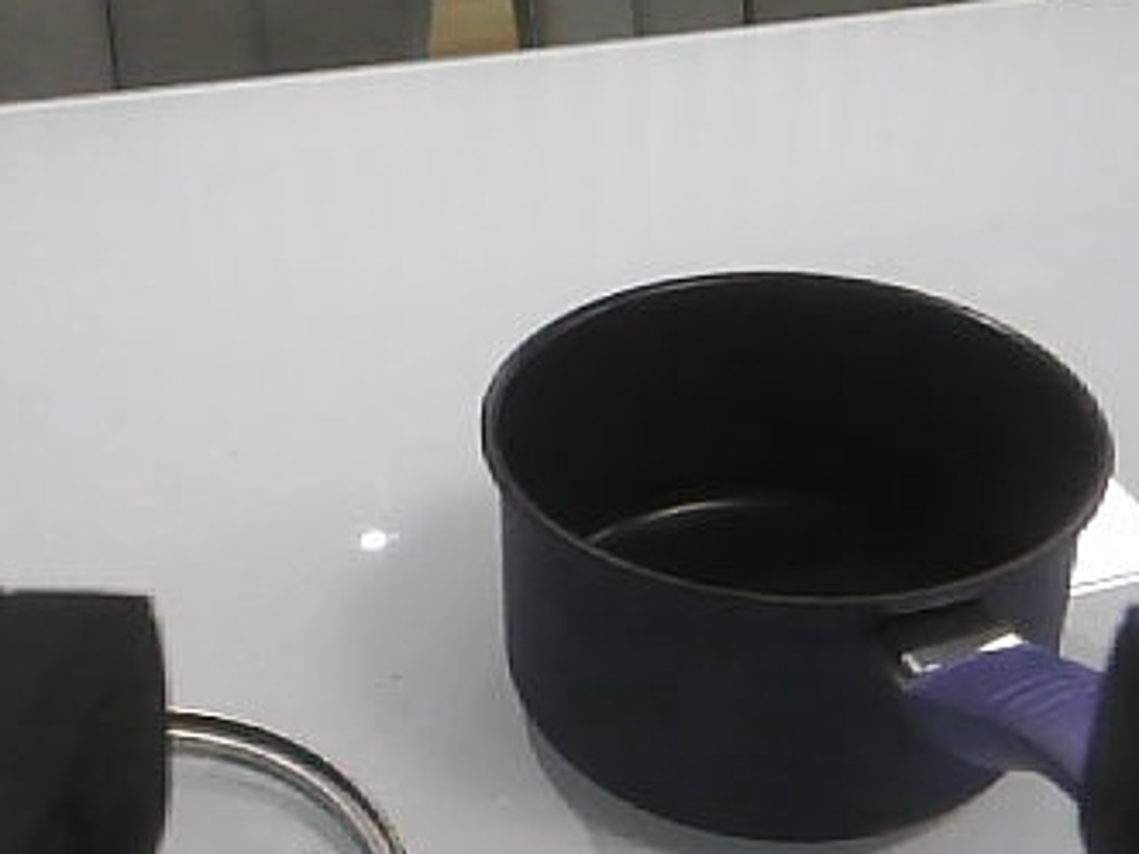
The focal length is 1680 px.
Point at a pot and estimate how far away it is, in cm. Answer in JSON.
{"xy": [803, 497], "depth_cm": 55.0}
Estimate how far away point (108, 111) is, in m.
0.884
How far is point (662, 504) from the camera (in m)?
0.551
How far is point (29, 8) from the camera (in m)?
1.303
